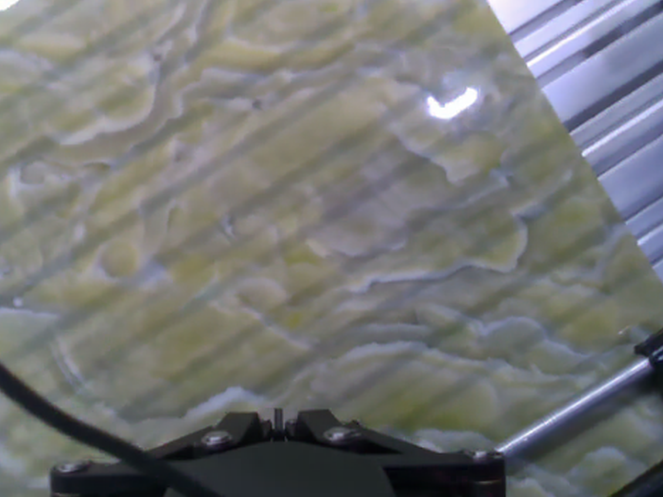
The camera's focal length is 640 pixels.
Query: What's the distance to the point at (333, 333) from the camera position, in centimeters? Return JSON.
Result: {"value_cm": 48.6}
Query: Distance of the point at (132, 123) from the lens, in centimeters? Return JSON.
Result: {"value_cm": 47.1}
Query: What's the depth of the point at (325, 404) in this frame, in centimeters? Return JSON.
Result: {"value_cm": 48.4}
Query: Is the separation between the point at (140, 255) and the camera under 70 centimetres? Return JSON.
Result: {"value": true}
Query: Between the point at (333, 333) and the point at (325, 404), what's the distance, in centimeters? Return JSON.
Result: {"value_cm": 5.4}
